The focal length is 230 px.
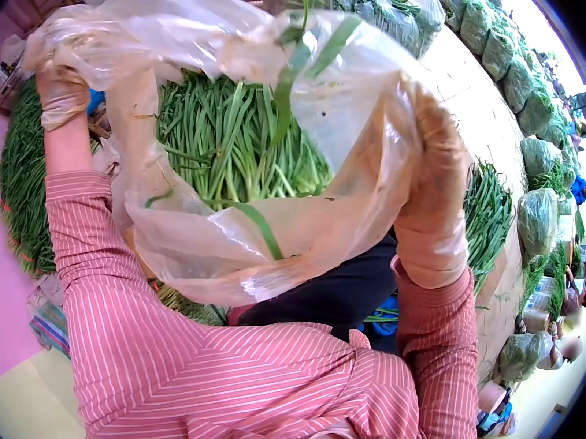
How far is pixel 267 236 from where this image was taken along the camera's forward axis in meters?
0.18

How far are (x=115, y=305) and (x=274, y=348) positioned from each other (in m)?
0.16

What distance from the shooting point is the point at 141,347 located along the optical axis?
0.13m

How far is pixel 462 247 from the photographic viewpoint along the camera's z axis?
136 mm

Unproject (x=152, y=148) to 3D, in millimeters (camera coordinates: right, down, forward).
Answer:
(-191, -99, 253)

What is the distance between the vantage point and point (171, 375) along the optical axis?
127 millimetres

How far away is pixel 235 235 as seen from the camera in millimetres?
177

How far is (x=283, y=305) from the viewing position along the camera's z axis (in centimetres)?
37.5

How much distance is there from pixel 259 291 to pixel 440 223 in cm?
14.6

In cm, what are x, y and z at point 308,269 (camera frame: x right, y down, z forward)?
(1.2, 4.0, 17.7)

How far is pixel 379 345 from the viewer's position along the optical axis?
0.38 meters

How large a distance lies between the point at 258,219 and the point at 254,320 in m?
0.29

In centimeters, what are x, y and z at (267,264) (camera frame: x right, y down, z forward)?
(-2.0, 3.7, 18.0)

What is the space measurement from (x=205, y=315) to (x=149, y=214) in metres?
0.58

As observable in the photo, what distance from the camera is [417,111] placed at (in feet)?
0.32

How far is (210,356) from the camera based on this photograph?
16.1 cm
